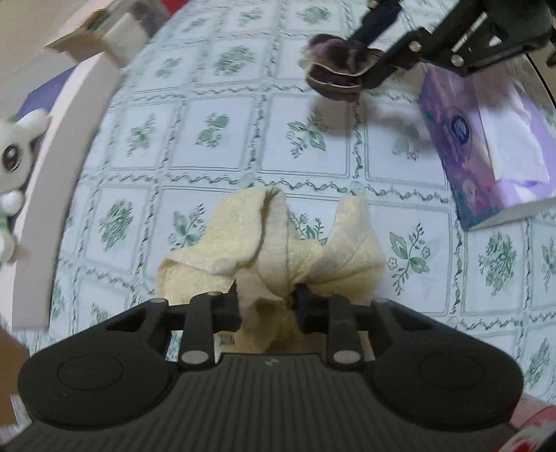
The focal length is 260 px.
is there a crumpled pale yellow towel here
Yes or no?
yes
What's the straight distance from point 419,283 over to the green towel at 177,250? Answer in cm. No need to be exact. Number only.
can't see any green towel
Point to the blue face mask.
no blue face mask in view
Tell me the distance between the camera and point 209,72. Answer in cm. No need to be exact. Number only.
25
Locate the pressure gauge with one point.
no pressure gauge in this image
